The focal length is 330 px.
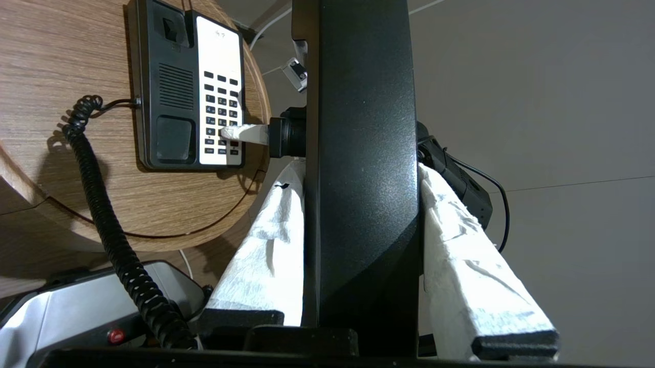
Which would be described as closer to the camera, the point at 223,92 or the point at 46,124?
the point at 46,124

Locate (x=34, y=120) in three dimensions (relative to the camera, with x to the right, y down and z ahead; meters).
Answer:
(-0.298, -0.069, 0.332)

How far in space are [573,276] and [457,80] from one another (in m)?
0.551

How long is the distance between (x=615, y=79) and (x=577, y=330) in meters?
0.569

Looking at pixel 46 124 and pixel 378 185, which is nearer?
pixel 378 185

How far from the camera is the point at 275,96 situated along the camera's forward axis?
3.955 ft

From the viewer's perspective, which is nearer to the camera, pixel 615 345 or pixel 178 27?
pixel 178 27

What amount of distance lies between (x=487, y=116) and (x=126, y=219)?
0.812 meters

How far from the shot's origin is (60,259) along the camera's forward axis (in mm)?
819

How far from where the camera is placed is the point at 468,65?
0.848 metres

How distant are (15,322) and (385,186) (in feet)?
2.416

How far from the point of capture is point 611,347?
2.408 ft

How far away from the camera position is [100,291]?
0.648 meters

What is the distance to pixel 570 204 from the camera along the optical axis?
0.755 m

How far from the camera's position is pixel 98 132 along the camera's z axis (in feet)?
1.253

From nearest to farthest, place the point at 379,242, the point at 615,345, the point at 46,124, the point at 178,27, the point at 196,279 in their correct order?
the point at 379,242
the point at 46,124
the point at 178,27
the point at 615,345
the point at 196,279

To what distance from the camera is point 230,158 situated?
1.621 feet

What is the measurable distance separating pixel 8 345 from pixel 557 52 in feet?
3.960

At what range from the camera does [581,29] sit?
0.717 meters

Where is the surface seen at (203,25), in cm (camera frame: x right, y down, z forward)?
(-17.1, -22.6, 45.5)

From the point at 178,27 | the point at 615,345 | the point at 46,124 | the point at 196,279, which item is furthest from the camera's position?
the point at 196,279

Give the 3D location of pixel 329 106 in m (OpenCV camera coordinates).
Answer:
(0.000, -0.026, 0.106)

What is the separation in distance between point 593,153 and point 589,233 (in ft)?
0.596
